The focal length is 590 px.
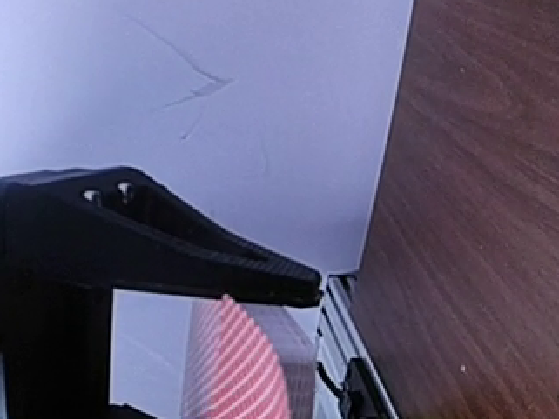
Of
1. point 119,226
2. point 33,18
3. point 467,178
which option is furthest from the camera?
point 33,18

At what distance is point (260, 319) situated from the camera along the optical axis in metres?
0.124

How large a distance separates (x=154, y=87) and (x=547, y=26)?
34.4cm

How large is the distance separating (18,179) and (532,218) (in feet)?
0.875

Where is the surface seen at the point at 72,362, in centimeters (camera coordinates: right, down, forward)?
(-6.8, 5.0, 18.1)

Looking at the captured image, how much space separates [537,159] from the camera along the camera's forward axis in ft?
1.006

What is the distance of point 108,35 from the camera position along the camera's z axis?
1.602 feet

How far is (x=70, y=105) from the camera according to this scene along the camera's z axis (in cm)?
51.3

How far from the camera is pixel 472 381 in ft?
1.175

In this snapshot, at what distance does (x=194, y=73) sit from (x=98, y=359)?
365mm

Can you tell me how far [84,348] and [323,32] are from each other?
1.298 ft

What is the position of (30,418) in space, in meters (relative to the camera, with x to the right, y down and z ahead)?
(-0.073, 0.061, 0.156)

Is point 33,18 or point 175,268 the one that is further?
point 33,18

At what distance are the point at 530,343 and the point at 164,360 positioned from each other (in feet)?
1.516

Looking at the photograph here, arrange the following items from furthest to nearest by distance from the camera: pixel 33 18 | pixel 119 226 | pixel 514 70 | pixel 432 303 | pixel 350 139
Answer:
pixel 350 139
pixel 33 18
pixel 432 303
pixel 514 70
pixel 119 226

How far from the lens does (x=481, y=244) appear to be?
1.183 ft

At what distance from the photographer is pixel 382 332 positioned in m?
0.507

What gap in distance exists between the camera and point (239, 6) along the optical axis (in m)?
0.492

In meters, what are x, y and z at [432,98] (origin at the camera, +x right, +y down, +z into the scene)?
(0.115, -0.084, 0.431)

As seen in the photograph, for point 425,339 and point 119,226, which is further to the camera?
point 425,339

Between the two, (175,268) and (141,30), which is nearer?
(175,268)

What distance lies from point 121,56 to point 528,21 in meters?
0.341

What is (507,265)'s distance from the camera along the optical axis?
0.331 m
